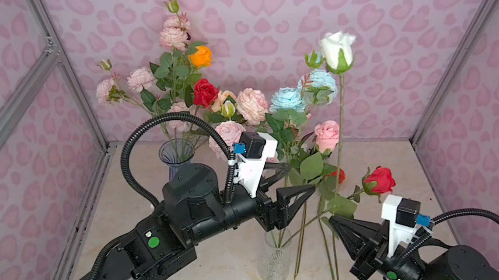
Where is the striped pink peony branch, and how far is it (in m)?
(252, 104), 0.679 m
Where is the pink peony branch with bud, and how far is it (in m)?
(110, 90), 0.855 m
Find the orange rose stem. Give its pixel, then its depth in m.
(176, 73), 0.857 m
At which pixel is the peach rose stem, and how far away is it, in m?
(222, 96), 0.713 m
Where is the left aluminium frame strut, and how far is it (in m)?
(50, 27), 0.906 m
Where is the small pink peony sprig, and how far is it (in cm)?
(175, 32), 79.6 cm
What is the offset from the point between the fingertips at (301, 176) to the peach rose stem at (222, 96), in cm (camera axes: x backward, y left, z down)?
-16.6, 14.2, -17.2
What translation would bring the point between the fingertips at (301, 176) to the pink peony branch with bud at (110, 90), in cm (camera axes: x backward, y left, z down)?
-30.7, 44.4, -21.9
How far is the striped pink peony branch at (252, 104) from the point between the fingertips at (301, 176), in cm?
21.3
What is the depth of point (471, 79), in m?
0.983
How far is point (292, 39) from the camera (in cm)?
97.5
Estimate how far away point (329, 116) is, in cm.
119.1
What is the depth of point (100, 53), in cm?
99.0
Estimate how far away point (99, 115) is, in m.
1.173
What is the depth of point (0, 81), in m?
0.768
